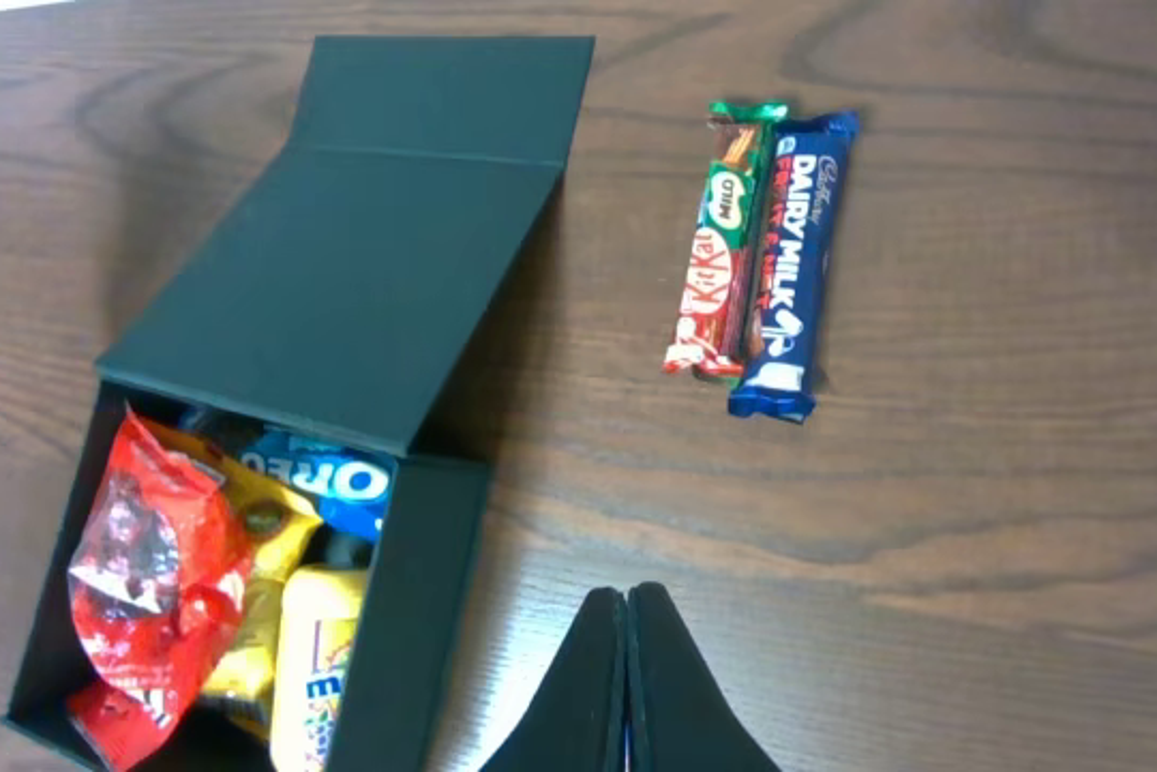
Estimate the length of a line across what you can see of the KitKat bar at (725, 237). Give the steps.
True size ≈ 13.3 cm
Opposite edges: (702, 373), (748, 105)
Size in pixels = √((748 - 702)² + (373 - 105)²) = 272 px
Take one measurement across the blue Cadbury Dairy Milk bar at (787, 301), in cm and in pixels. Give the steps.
True size ≈ 13.9 cm
Opposite edges: (770, 414), (816, 119)
Size in pixels = √((816 - 770)² + (414 - 119)²) = 299 px
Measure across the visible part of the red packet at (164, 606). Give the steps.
True size ≈ 8.4 cm
Opposite edges: (70, 572), (233, 631)
Size in pixels = √((233 - 70)² + (631 - 572)²) = 173 px
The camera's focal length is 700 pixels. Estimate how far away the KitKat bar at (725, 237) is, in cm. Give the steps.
Depth = focal length × true size / size in pixels = 700 × 13.3 / 272 = 34.2 cm
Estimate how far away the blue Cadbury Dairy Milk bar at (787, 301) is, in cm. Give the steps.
Depth = focal length × true size / size in pixels = 700 × 13.9 / 299 = 32.5 cm
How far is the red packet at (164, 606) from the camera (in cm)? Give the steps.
Depth = focal length × true size / size in pixels = 700 × 8.4 / 173 = 34.0 cm
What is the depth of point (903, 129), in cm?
32.5
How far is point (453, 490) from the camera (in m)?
0.335
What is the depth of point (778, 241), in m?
0.315
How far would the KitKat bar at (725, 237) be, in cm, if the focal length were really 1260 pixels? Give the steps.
Depth = focal length × true size / size in pixels = 1260 × 13.3 / 272 = 61.6 cm
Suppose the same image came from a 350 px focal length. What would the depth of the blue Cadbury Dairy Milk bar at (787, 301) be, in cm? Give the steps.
Depth = focal length × true size / size in pixels = 350 × 13.9 / 299 = 16.3 cm
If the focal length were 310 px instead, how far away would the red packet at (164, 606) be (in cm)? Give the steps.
Depth = focal length × true size / size in pixels = 310 × 8.4 / 173 = 15.1 cm
